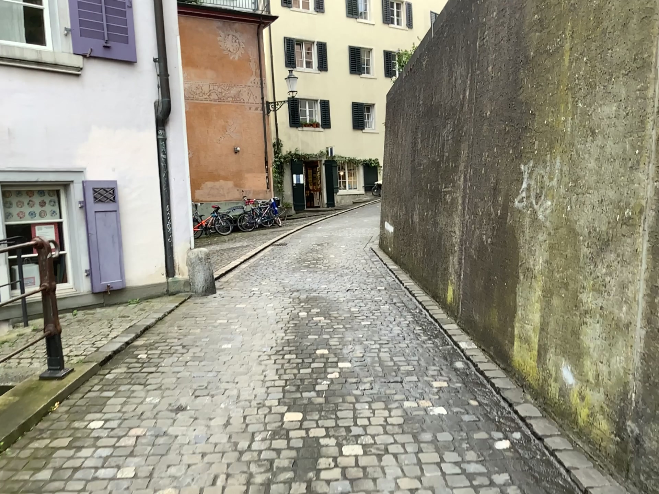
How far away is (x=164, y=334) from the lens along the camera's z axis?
4977mm

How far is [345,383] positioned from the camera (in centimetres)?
377

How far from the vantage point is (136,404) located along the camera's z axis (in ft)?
11.4

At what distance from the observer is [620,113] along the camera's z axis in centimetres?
245

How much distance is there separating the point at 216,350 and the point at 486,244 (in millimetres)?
2320

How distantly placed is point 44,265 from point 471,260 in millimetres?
3202

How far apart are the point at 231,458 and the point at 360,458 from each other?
650 millimetres

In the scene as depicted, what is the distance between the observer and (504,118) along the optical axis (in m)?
3.92

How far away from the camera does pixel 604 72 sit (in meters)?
2.60

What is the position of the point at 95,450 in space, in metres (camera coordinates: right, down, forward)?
(-1.20, 1.07, 2.90)

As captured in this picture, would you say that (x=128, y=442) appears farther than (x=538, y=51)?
No

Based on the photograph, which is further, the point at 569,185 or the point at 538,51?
the point at 538,51

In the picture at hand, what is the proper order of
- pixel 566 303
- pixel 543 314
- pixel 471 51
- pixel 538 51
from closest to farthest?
pixel 566 303 → pixel 543 314 → pixel 538 51 → pixel 471 51

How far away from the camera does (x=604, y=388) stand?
2492mm

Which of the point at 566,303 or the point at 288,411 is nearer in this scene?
the point at 566,303

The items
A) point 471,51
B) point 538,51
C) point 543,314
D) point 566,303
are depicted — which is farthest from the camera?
point 471,51

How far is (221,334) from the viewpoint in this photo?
16.3 feet

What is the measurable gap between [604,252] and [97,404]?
3.04m

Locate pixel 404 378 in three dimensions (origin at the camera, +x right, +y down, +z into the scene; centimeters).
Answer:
(56, 91, 383)

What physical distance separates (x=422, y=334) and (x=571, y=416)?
2.05 meters

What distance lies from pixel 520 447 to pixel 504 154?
6.64ft

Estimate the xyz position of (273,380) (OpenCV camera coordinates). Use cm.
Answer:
(-36, 93, 384)

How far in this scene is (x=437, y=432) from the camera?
3.01 metres
